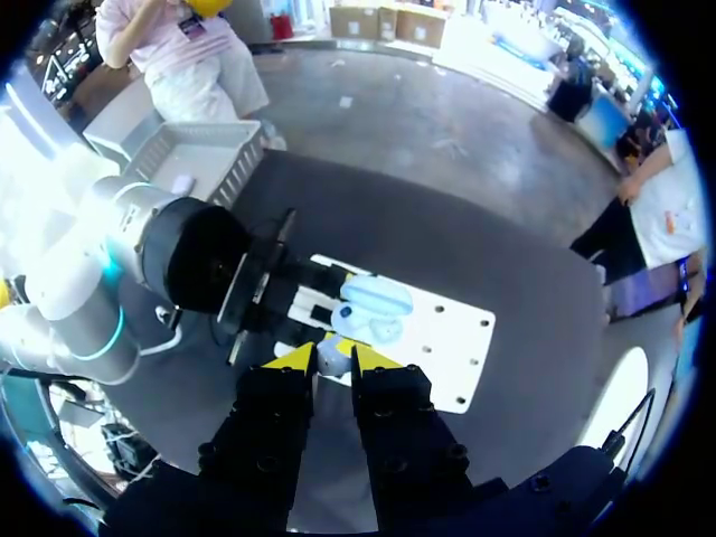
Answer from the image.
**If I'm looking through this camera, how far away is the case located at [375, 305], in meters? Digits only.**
0.143

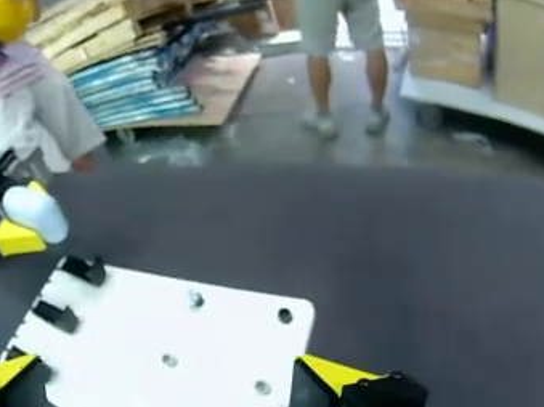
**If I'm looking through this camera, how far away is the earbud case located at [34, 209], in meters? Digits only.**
0.200

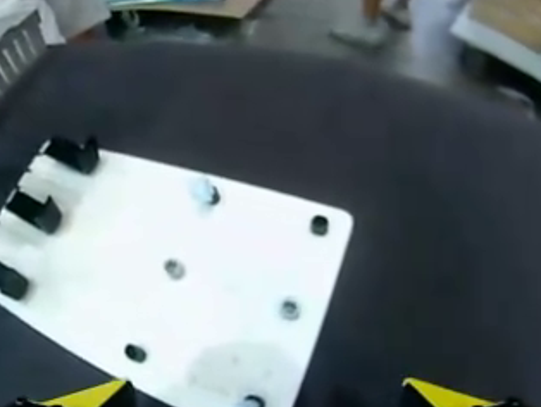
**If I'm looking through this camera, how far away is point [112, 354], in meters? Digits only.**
0.208

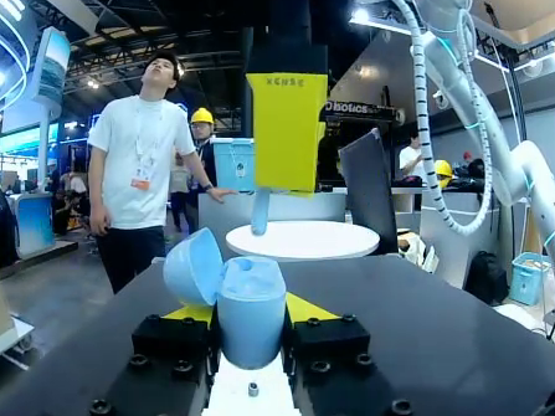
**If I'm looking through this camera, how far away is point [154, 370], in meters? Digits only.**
0.061

